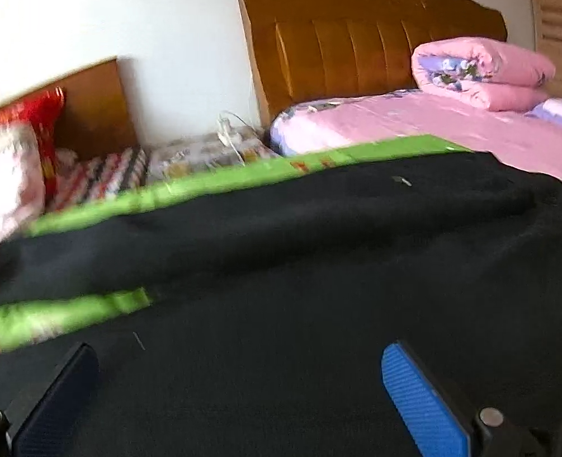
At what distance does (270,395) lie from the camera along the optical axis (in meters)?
0.216

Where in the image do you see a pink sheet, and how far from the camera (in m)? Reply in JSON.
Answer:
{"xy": [495, 133], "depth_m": 0.965}

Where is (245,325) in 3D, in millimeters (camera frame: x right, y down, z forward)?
(-28, 78, 271)

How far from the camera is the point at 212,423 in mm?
199

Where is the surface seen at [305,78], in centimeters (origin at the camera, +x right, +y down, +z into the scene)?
(12.4, -69.2, 149.5)

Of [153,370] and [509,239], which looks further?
[509,239]

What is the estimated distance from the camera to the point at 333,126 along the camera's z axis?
1.130 meters

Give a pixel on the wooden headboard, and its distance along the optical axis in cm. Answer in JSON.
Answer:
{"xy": [355, 43], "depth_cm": 149.6}

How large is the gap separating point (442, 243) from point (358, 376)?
0.178 meters

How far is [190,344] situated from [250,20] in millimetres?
1519

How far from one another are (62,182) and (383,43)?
1628 millimetres

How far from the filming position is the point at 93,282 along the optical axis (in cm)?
32.3

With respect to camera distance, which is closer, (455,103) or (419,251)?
(419,251)

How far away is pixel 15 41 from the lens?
3.583ft

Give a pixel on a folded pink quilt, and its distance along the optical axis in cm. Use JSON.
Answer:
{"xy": [483, 71], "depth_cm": 117.9}

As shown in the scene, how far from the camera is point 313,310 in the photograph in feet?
0.917

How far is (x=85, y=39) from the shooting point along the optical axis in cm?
123.7

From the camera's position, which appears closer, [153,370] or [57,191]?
[153,370]

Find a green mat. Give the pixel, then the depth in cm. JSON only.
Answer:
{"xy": [58, 312], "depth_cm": 31.4}

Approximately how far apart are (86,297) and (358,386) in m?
0.288

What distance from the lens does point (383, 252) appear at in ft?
1.078
